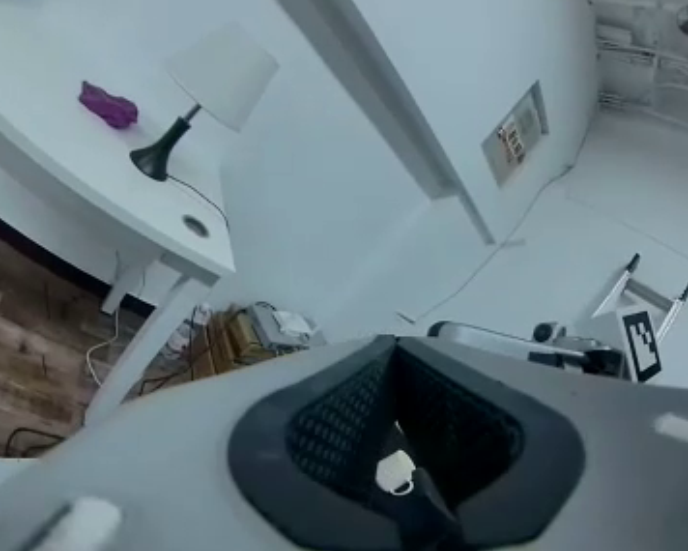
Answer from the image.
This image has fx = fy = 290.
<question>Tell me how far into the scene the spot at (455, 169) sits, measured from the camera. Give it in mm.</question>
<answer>1244 mm</answer>
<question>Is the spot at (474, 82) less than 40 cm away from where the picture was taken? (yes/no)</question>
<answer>No</answer>
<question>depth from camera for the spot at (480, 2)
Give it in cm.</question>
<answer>75.0 cm</answer>
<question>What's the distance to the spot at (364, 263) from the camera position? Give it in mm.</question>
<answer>1562 mm</answer>
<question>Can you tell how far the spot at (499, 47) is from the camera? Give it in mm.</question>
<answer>918 mm</answer>
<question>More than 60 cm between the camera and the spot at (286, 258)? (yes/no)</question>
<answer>Yes</answer>
